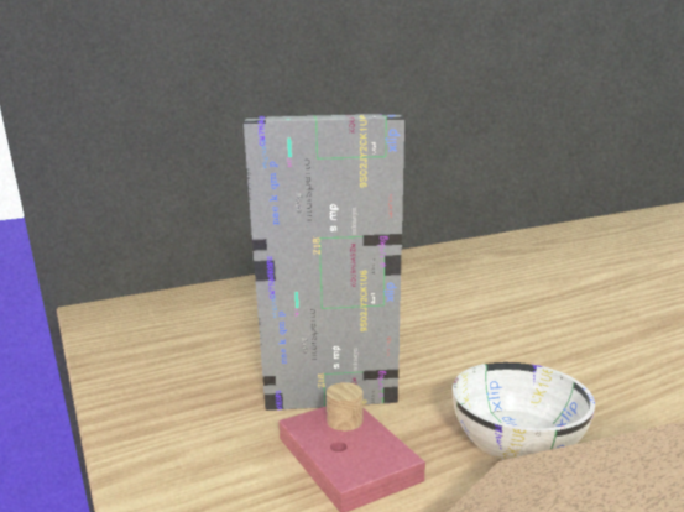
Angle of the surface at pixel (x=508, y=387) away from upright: 22°
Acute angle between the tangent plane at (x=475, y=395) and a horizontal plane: 66°
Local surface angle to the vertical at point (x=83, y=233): 0°
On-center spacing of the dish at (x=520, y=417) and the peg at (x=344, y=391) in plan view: 10 cm
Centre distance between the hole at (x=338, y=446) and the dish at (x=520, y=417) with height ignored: 11 cm
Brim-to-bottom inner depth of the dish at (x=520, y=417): 3 cm
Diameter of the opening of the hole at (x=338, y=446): 1 cm
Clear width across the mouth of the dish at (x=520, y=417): 7 cm
